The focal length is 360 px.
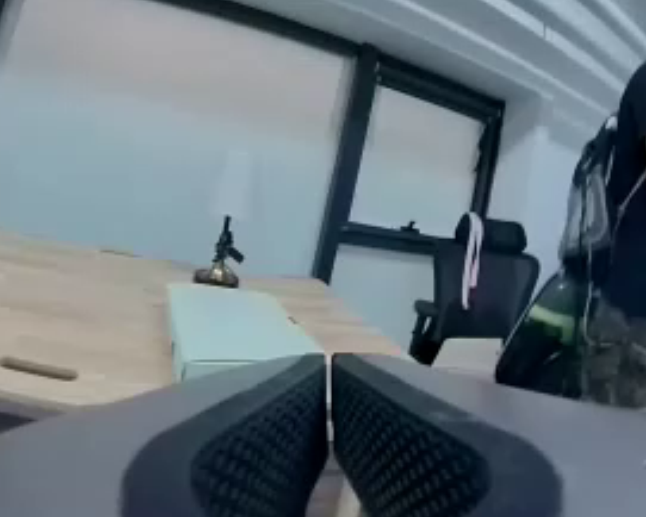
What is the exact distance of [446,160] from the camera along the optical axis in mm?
1786

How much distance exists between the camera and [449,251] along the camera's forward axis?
166.1cm

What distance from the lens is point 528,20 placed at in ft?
4.118

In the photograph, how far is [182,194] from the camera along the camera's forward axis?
1403mm

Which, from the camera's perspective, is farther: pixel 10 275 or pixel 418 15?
pixel 418 15

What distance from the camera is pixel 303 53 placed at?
1.424 metres

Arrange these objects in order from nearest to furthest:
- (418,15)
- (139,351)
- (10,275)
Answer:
1. (139,351)
2. (10,275)
3. (418,15)

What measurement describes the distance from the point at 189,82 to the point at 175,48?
156 mm

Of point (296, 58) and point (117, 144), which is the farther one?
point (296, 58)

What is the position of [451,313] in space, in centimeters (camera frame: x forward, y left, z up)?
(158.3, -57.1, -25.6)

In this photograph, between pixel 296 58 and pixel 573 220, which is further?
pixel 296 58

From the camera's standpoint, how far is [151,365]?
543mm

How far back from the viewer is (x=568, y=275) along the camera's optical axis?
82.9 cm

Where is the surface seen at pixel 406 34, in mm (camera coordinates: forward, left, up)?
(1259, -347, 903)

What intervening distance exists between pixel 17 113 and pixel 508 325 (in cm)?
226.9

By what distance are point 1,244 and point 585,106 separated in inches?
106.81

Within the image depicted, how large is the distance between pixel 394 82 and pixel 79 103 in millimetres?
1387

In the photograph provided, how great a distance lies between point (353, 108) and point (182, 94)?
0.742 metres

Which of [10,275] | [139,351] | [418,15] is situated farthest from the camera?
[418,15]

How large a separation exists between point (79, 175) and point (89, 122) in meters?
0.213

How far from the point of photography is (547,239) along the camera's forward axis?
1.722 m

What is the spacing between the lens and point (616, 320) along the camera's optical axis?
69.3cm

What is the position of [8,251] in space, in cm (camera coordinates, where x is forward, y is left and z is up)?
(75.4, 79.5, -1.7)
